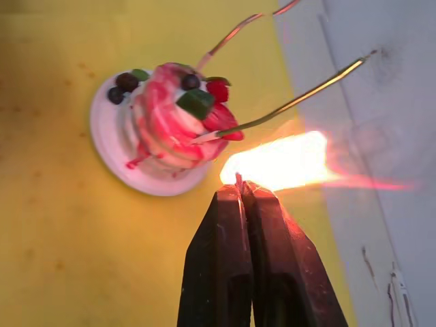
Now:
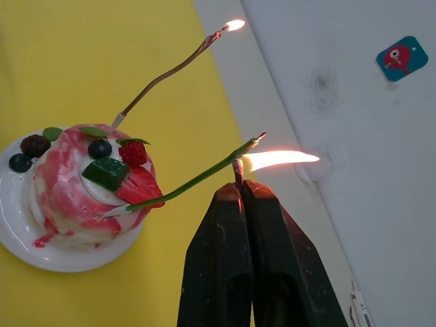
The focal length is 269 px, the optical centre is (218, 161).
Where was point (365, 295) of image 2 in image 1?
[406, 276]
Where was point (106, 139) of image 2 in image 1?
[196, 75]
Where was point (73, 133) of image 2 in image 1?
[167, 68]
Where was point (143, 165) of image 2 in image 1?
[223, 103]
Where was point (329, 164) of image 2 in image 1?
[381, 140]
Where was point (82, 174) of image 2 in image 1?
[176, 102]
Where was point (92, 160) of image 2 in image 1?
[184, 91]
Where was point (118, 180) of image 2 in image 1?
[206, 111]
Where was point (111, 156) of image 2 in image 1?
[201, 89]
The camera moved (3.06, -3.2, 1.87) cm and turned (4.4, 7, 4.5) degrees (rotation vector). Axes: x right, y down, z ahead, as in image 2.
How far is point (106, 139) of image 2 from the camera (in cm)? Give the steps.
In image 1: (196, 75)
Lens distortion: small
With the camera's turn undone = (196, 75) rotated by (-4.4, -7, -4.5) degrees = (157, 99)
Parallax in x = 157 − 106 = 51 px
Pixels from centre = 157 − 218 = -61 px
Depth = (focal length × move right − pixels from centre × move ahead) / parallax = (269 × 3.06 − (-61) × 1.87) / 51 = (823.14 − (-114.07)) / 51 = 937.21 / 51 = 18.4 cm
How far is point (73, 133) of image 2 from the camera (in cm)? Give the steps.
In image 1: (167, 68)
Lens distortion: small
With the camera's turn undone = (167, 68) rotated by (-4.4, -7, -4.5) degrees = (127, 94)
Parallax in x = 127 − 73 = 54 px
Pixels from centre = 127 − 218 = -91 px
Depth = (focal length × move right − pixels from centre × move ahead) / parallax = (269 × 3.06 − (-91) × 1.87) / 54 = (823.14 − (-170.17)) / 54 = 993.31 / 54 = 18.4 cm
